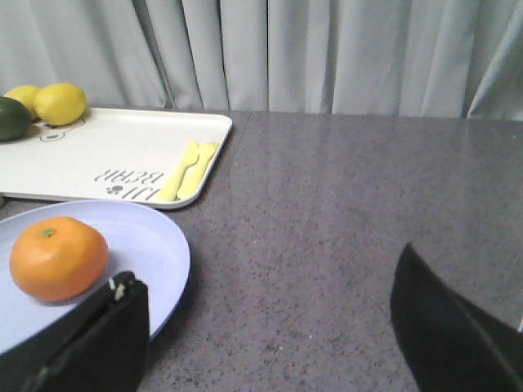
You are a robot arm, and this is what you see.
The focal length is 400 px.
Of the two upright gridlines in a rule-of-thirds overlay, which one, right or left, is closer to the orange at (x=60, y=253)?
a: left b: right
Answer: a
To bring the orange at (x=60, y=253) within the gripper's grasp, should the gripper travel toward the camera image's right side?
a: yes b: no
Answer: b
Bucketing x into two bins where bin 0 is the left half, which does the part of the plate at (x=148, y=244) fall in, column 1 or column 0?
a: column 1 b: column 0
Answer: b
